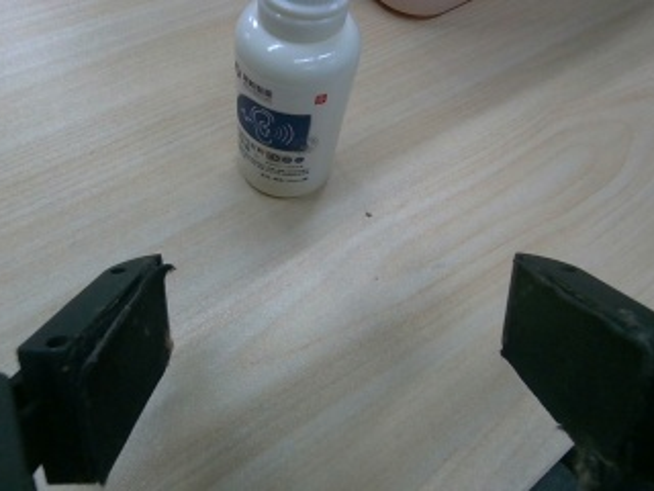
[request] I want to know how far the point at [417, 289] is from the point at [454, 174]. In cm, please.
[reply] approximately 4.7 centimetres
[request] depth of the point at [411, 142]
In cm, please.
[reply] approximately 16.1 centimetres
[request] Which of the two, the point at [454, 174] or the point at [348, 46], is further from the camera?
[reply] the point at [454, 174]
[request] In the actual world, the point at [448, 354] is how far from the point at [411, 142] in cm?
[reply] approximately 7.6 centimetres
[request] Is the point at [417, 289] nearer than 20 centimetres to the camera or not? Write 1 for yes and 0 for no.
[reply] 1
